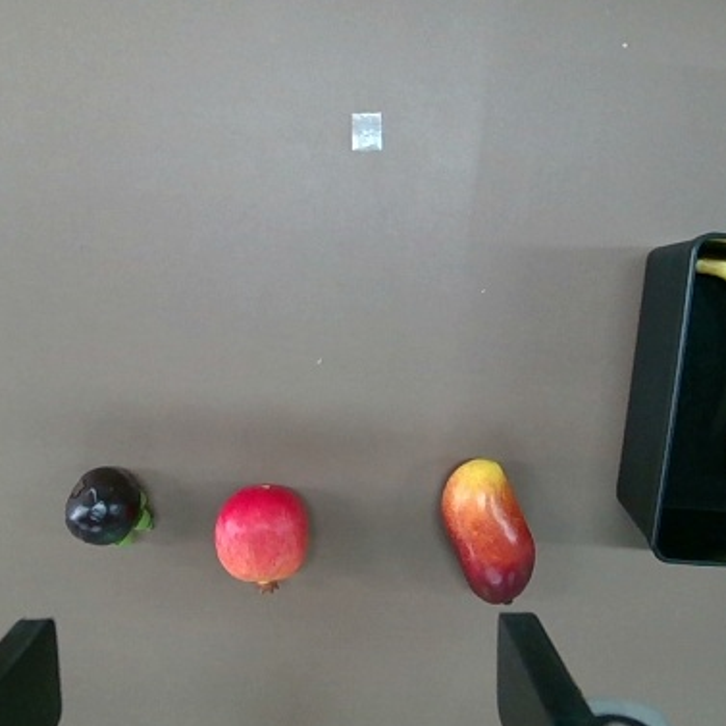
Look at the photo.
The forward offset of the pomegranate from the gripper's fingertips along the gripper's pointing direction is 16 inches.
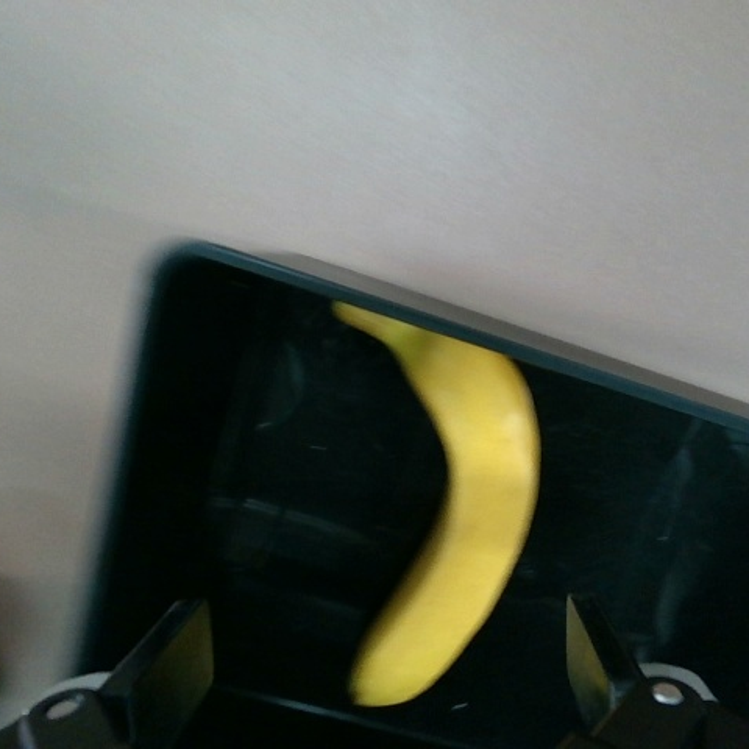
The forward offset of the banana located at (465, 517) from the gripper's fingertips along the gripper's pointing direction is 3 inches.
